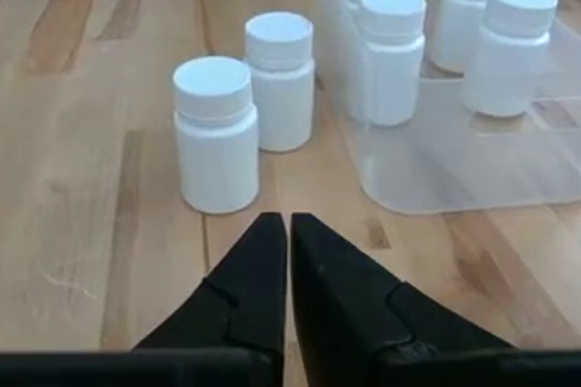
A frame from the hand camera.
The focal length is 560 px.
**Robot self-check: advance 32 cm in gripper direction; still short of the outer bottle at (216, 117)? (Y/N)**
N

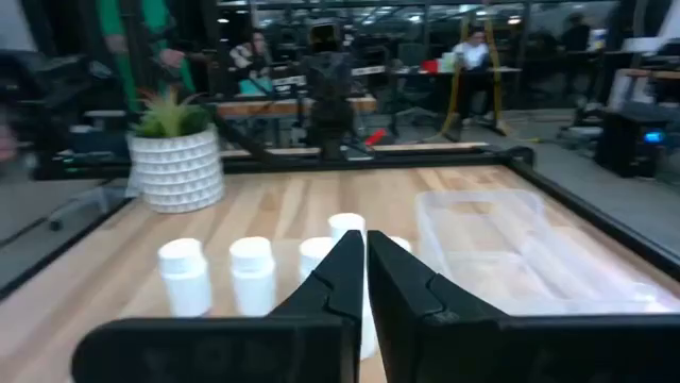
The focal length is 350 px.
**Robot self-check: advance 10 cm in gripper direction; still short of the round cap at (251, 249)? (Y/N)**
Y

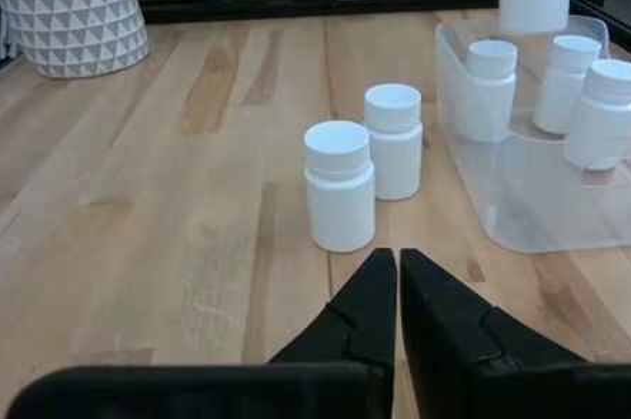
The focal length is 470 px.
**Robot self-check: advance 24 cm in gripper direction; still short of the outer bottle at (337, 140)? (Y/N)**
N

